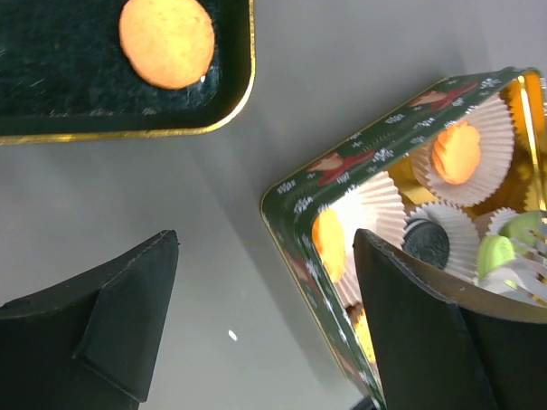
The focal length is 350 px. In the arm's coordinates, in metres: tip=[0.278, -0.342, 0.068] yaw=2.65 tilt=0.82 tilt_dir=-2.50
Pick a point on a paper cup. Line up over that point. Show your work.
Paper cup: pixel (447, 215)
Going straight down, the gripper lands at: (227, 215)
Gap right in the picture ≈ 0.144 m
Gap up in the picture ≈ -0.009 m
Picture right, in the arm's axes = (cos(yaw), sin(yaw)) = (cos(2.65), sin(2.65)) = (-0.882, 0.472)
Picture up, in the arm's axes = (-sin(yaw), cos(yaw)) = (-0.472, -0.882)
Move = gap right × picture right + gap up × picture up = 0.144 × (-0.882, 0.472) + (-0.009) × (-0.472, -0.882) = (-0.123, 0.076) m
New position = tip + move = (0.278, -0.342) + (-0.123, 0.076) = (0.155, -0.266) m
Length of the move = √((-0.123)² + 0.076²) = 0.145 m
Lined up before the move (within 0.02 m)? 0.145 ≥ 0.02, so no
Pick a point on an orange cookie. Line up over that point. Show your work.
Orange cookie: pixel (165, 29)
Going straight down, the gripper lands at: (227, 215)
Gap right in the picture ≈ -0.032 m
Gap up in the picture ≈ 0.091 m
Picture right, in the arm's axes = (cos(yaw), sin(yaw)) = (cos(2.65), sin(2.65)) = (-0.882, 0.472)
Picture up, in the arm's axes = (-sin(yaw), cos(yaw)) = (-0.472, -0.882)
Move = gap right × picture right + gap up × picture up = -0.032 × (-0.882, 0.472) + 0.091 × (-0.472, -0.882) = (-0.015, -0.095) m
New position = tip + move = (0.278, -0.342) + (-0.015, -0.095) = (0.263, -0.437) m
Length of the move = √((-0.015)² + (-0.095)²) = 0.096 m
Lined up before the move (within 0.02 m)? 0.096 ≥ 0.02, so no
